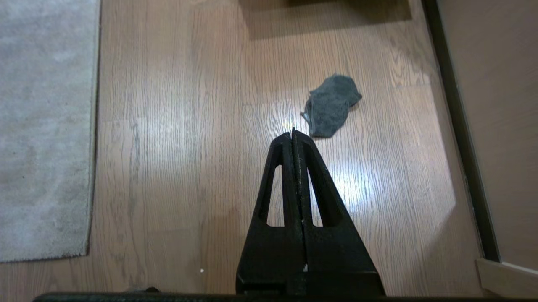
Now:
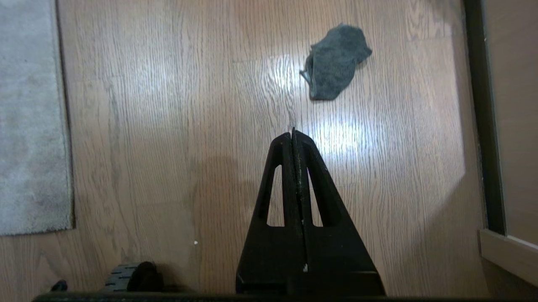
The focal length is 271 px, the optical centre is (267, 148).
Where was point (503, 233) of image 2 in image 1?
[498, 260]
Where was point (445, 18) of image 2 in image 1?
[423, 69]
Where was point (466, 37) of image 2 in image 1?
[443, 85]
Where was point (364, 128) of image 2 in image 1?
[359, 162]
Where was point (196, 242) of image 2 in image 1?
[202, 270]
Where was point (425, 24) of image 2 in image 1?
[406, 75]
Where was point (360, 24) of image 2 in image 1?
[351, 75]
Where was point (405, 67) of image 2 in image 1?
[392, 109]
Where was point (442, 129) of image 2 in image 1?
[430, 163]
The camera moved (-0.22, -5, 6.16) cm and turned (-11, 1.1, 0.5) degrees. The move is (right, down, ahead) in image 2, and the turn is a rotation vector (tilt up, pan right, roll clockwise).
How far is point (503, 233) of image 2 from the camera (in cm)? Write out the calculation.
Match in image 1: (498, 260)
Lens distortion: too large to triangulate
Depth by eye ≈ 51.9 cm
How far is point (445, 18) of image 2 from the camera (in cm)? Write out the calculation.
Match in image 1: (423, 69)
Lens distortion: small
With the camera's turn undone = (423, 69) rotated by (11, -1.1, -0.5) degrees = (427, 8)
Disparity in x = 427 − 445 = -18 px
Pixels from centre = 427 − 267 = 160 px
Depth = (focal length × move right − pixels from centre × move ahead) / disparity = (271 × (-0.22) − 160 × 6.16) / (-18) = (-59.62 − 985.6) / (-18) = -1045.22 / (-18) = 58.1 cm
